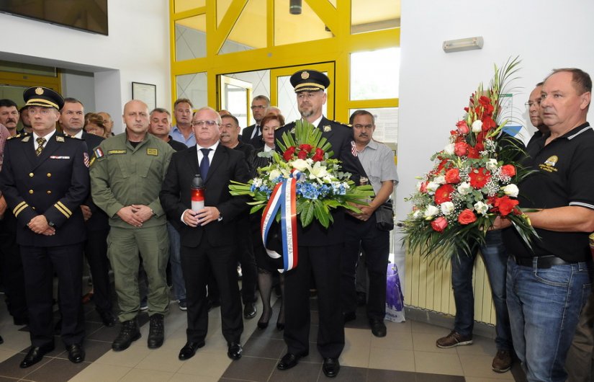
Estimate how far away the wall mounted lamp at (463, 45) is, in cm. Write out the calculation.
Edges: (442, 47), (483, 42)
Real size ~ 31.9 cm
Size in the image = sqrt((483 - 442)**2 + (47 - 42)**2) = 41 px
Focal length ~ 420 px
Distance = focal length * real size / size in the image = 420 * 31.9 / 41 = 326.8 cm
